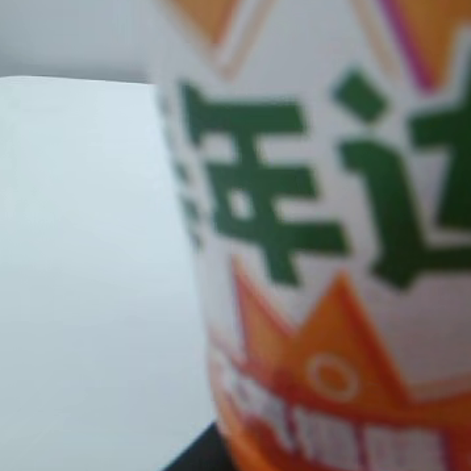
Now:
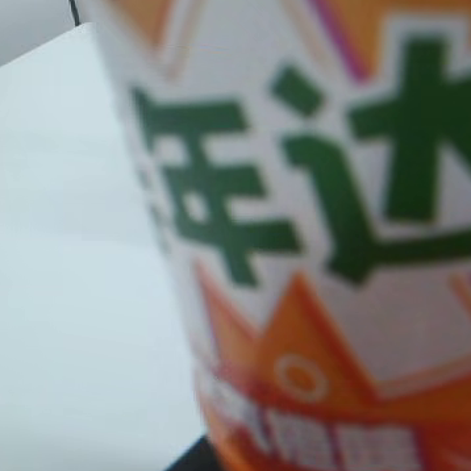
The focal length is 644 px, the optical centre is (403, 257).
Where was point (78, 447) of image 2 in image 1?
out of view
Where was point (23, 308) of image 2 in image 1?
out of view
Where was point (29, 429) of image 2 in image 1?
out of view
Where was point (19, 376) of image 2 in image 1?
out of view
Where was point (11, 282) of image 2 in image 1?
out of view
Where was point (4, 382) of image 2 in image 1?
out of view
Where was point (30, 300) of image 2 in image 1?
out of view
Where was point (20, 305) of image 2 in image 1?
out of view
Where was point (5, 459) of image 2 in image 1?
out of view
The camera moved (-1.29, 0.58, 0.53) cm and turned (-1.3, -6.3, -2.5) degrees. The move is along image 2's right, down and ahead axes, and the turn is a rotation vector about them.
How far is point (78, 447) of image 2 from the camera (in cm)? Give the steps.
Match in image 1: out of view, so can't triangulate
Estimated depth ~ 22.4 cm
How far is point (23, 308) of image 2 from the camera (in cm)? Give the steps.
Match in image 1: out of view, so can't triangulate
Estimated depth ~ 27.2 cm
